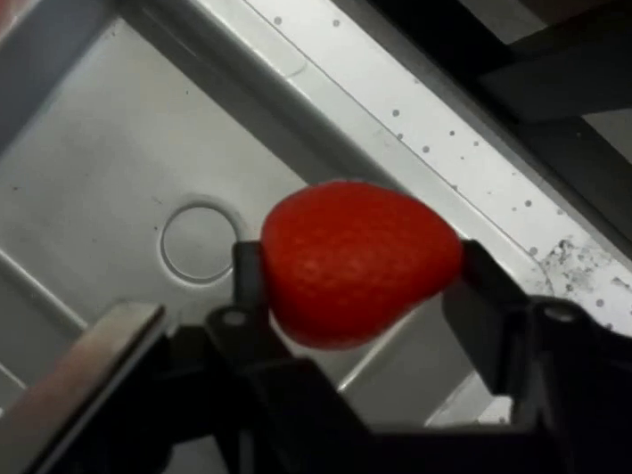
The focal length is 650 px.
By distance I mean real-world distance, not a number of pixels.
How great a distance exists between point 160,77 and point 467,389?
0.644ft

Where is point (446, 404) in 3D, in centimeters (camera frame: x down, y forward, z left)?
(6.5, 26.5, -5.0)

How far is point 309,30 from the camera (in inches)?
10.25

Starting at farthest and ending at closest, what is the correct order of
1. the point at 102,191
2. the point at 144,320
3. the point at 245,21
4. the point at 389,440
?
the point at 102,191 → the point at 245,21 → the point at 144,320 → the point at 389,440

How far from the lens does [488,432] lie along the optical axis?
100 mm

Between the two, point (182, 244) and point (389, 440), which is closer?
point (389, 440)

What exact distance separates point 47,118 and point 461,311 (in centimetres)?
23.0

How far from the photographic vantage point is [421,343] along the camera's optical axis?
0.290m

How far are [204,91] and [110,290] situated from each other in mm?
108

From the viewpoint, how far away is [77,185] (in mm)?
311

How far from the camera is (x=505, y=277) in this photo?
0.490 feet

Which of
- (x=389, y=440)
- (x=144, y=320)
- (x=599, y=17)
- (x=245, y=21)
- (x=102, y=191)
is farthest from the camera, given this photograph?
(x=599, y=17)

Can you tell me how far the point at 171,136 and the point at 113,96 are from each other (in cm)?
3.4

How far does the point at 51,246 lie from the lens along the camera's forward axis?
1.026 ft

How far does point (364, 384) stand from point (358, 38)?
0.498ft

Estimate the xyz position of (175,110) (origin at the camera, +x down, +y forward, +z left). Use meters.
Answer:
(-0.062, 0.312, 0.069)

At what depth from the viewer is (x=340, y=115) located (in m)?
0.253

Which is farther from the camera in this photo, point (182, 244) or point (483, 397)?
point (182, 244)

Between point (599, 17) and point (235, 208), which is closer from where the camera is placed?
point (235, 208)

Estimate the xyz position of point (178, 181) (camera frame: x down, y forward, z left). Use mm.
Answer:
(-27, 317, 68)

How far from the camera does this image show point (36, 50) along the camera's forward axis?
26.6 centimetres

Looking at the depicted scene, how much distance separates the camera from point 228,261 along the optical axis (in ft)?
1.061

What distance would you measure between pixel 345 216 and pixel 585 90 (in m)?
0.560
